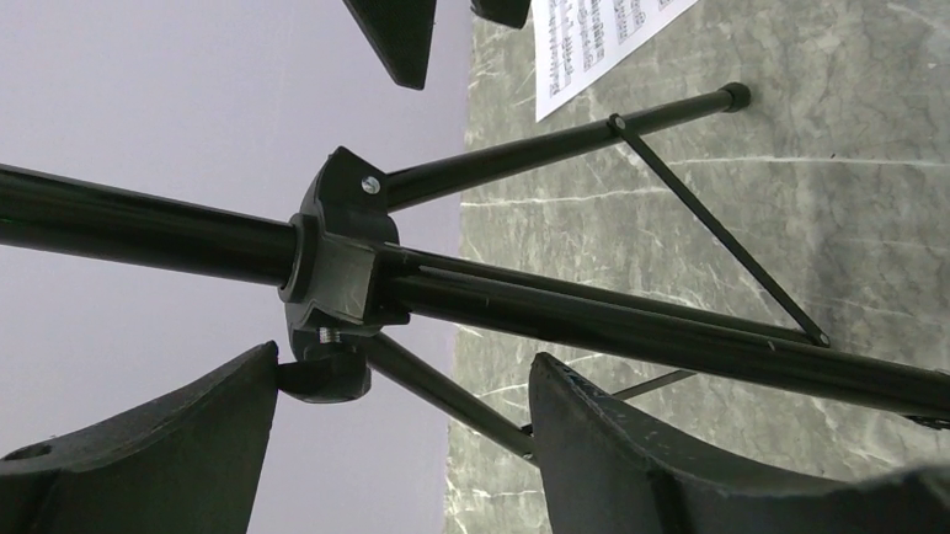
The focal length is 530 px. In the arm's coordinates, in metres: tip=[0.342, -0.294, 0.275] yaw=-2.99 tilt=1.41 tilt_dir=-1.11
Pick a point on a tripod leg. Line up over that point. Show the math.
Tripod leg: pixel (622, 126)
Spot straight below the gripper: (878, 417)
Error right in the picture ≈ -0.012 m
Error up in the picture ≈ 0.128 m
Picture right, in the arm's axes = (cos(yaw), sin(yaw)) = (cos(-2.99), sin(-2.99)) = (-0.989, -0.151)
Picture up, in the arm's axes = (-sin(yaw), cos(yaw)) = (0.151, -0.989)
Move = error right * picture right + error up * picture up = -0.012 * (-0.989, -0.151) + 0.128 * (0.151, -0.989) = (0.031, -0.125) m
New position = tip + move = (0.342, -0.294) + (0.031, -0.125) = (0.373, -0.419) m
Length of the move = sqrt(0.031^2 + (-0.125)^2) = 0.129 m
Lined up already (within 0.02 m)? 0.129 >= 0.02, so no
